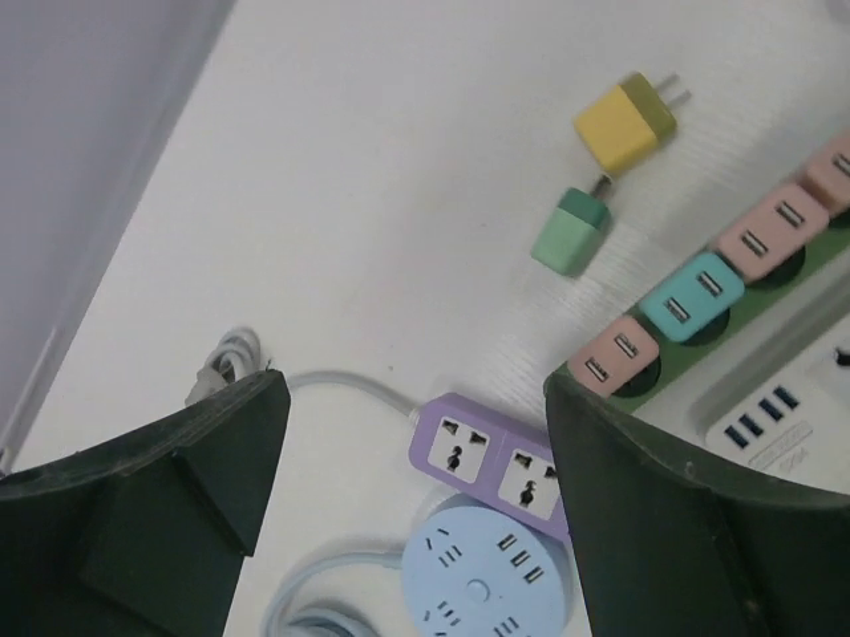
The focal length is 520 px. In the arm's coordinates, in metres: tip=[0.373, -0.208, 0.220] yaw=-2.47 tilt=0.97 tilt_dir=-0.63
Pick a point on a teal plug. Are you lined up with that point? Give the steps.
Teal plug: pixel (571, 238)
Spot straight below the gripper: (542, 358)
Offset right in the image ~ 0.024 m
Offset up in the image ~ 0.069 m
Image right, in the arm's axes = (cos(yaw), sin(yaw)) = (cos(-2.47), sin(-2.47)) = (-0.783, -0.622)
Image up, in the arm's axes = (-sin(yaw), cos(yaw)) = (0.622, -0.783)
Move = offset right * image right + offset up * image up = 0.024 * (-0.783, -0.622) + 0.069 * (0.622, -0.783) = (0.024, -0.069) m
Goal = tip + move = (0.373, -0.208) + (0.024, -0.069) = (0.397, -0.277) m
Distance to move = sqrt(0.024**2 + (-0.069)**2) = 0.073 m
Lined up (within 0.02 m)? 0.073 >= 0.02, so no
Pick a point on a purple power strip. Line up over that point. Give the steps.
Purple power strip: pixel (468, 445)
Spot straight below the gripper: (542, 358)
Offset right in the image ~ -0.040 m
Offset up in the image ~ -0.054 m
Image right, in the arm's axes = (cos(yaw), sin(yaw)) = (cos(-2.47), sin(-2.47)) = (-0.783, -0.622)
Image up, in the arm's axes = (-sin(yaw), cos(yaw)) = (0.622, -0.783)
Move = offset right * image right + offset up * image up = -0.040 * (-0.783, -0.622) + (-0.054) * (0.622, -0.783) = (-0.002, 0.067) m
Goal = tip + move = (0.373, -0.208) + (-0.002, 0.067) = (0.371, -0.141) m
Distance to move = sqrt((-0.002)**2 + 0.067**2) = 0.067 m
Lined up to begin with (within 0.02 m)? 0.067 >= 0.02, so no
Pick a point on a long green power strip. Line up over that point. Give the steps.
Long green power strip: pixel (680, 357)
Spot straight below the gripper: (542, 358)
Offset right in the image ~ 0.080 m
Offset up in the image ~ 0.003 m
Image right, in the arm's axes = (cos(yaw), sin(yaw)) = (cos(-2.47), sin(-2.47)) = (-0.783, -0.622)
Image up, in the arm's axes = (-sin(yaw), cos(yaw)) = (0.622, -0.783)
Move = offset right * image right + offset up * image up = 0.080 * (-0.783, -0.622) + 0.003 * (0.622, -0.783) = (-0.061, -0.052) m
Goal = tip + move = (0.373, -0.208) + (-0.061, -0.052) = (0.312, -0.260) m
Distance to move = sqrt((-0.061)**2 + (-0.052)**2) = 0.080 m
Lined up to begin with (within 0.02 m)? 0.080 >= 0.02, so no
